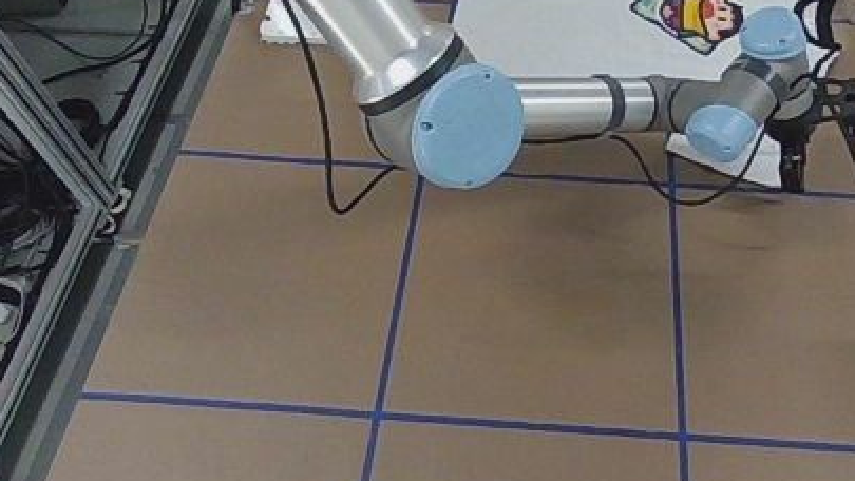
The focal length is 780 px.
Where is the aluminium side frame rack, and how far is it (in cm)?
(7, 100), 172.9 cm
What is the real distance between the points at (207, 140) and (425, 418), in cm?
60.5
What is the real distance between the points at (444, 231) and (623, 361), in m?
0.334
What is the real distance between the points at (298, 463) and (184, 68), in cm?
191.6
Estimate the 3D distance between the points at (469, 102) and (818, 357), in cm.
65.5
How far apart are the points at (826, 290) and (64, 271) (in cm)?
181.4
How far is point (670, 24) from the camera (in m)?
1.440
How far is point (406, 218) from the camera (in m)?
1.196
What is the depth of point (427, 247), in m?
1.166
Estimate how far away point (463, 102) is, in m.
0.698
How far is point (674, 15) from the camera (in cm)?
145.1
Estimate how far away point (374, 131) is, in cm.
71.7
